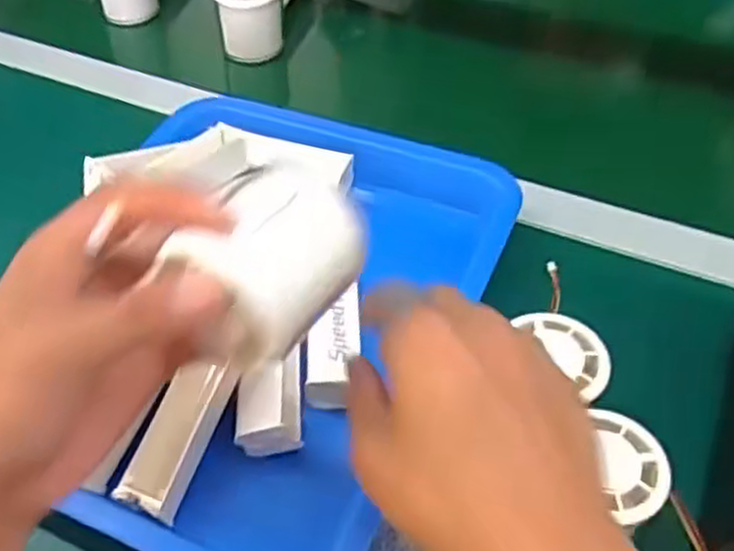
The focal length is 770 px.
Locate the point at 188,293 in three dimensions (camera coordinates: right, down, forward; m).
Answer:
(-0.058, 0.006, 0.247)

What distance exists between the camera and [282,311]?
0.258 metres

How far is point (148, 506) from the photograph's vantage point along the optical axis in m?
0.360

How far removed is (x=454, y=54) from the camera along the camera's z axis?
49.71 inches

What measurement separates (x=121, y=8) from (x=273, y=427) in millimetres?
526

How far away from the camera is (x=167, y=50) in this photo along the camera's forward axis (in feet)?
2.638

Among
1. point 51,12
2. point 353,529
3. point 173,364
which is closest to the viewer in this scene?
point 173,364

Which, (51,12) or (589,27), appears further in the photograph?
(589,27)

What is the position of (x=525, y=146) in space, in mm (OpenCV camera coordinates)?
(237, -194, 1224)

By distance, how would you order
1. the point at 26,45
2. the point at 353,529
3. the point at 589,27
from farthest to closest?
1. the point at 589,27
2. the point at 26,45
3. the point at 353,529

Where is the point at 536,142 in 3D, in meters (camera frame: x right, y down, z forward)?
(0.251, -0.198, 1.214)

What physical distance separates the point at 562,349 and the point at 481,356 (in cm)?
14.2

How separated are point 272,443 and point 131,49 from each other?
0.531 m

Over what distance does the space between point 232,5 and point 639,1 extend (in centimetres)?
65.6

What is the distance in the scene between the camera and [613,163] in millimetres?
1143

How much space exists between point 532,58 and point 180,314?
1.061 metres

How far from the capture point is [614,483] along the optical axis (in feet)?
1.166

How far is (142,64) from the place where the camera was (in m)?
0.793

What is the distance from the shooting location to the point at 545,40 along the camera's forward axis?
1195mm

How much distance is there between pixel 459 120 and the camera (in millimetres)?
1267

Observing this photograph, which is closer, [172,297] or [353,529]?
[172,297]

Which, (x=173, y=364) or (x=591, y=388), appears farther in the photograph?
(x=591, y=388)

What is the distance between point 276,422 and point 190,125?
0.276 metres
